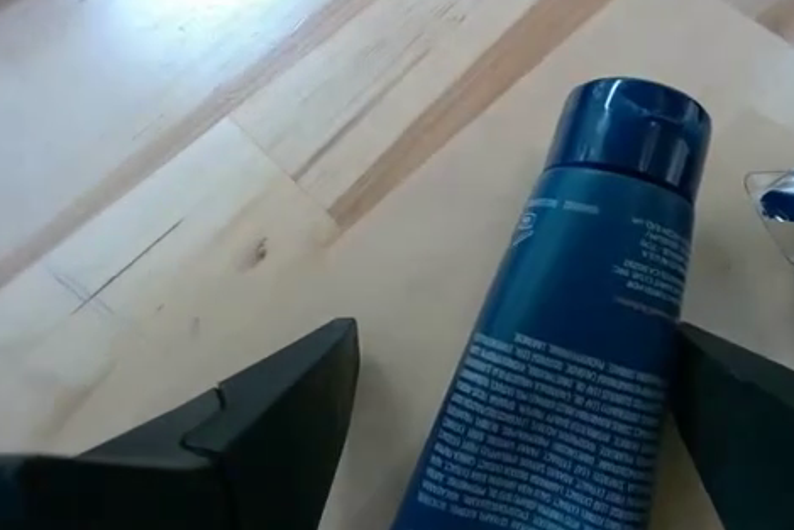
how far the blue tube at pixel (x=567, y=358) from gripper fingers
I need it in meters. 0.024 m.
